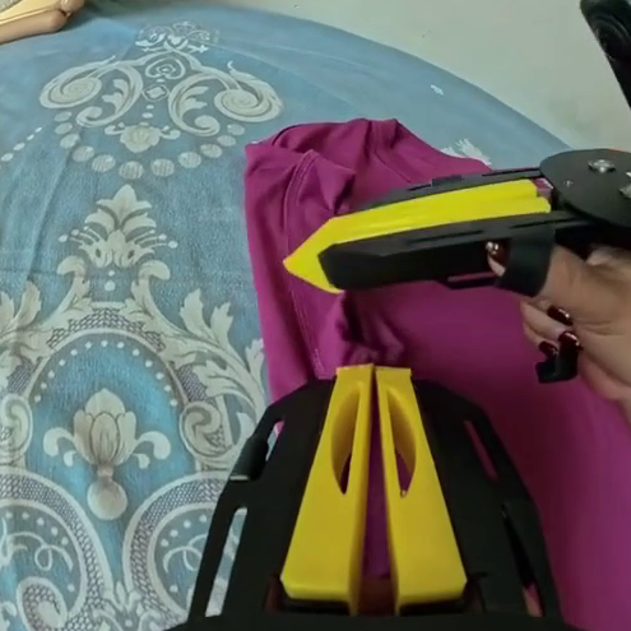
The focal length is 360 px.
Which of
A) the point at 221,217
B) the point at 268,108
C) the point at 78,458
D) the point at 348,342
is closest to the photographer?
the point at 78,458

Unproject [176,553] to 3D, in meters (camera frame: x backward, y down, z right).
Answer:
(-0.166, 0.128, -0.084)

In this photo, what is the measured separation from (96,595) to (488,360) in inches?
13.36

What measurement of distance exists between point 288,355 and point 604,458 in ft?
1.177

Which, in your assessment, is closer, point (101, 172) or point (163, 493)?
point (163, 493)

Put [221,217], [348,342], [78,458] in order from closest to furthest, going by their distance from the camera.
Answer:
1. [78,458]
2. [348,342]
3. [221,217]

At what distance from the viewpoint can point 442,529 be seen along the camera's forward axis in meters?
0.062

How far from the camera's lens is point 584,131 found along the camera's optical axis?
0.853m

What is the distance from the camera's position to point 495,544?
0.183ft

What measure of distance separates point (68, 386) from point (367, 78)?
603 millimetres

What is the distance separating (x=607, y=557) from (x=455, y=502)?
0.356 meters

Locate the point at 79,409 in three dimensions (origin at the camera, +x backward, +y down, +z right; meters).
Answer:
(-0.193, 0.050, -0.147)

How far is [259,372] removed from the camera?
0.241 metres

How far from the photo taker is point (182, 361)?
230mm

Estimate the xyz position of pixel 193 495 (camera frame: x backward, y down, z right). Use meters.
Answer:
(-0.187, 0.100, -0.075)

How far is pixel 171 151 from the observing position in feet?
1.075

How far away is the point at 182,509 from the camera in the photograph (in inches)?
7.13

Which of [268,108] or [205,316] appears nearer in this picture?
[205,316]

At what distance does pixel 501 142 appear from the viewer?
616 mm

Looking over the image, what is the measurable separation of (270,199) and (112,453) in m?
0.229

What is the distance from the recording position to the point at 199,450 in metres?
0.202

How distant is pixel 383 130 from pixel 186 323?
0.340m

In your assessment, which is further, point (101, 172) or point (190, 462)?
point (101, 172)
